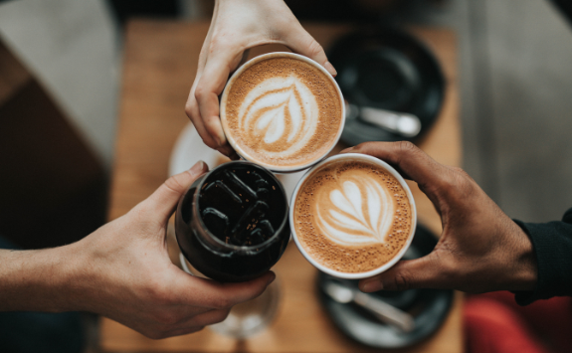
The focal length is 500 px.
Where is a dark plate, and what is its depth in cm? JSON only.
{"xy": [405, 300], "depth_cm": 54.0}
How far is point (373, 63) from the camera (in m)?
0.59
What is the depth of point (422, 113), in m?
0.56
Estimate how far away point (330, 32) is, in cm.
58.0
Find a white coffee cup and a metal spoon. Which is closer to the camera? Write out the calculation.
White coffee cup: at (384, 264), depth ≈ 39.3 cm
Metal spoon: at (370, 305), depth ≈ 53.5 cm
Comparison: 39.3 < 53.5
Closer to the camera: white coffee cup
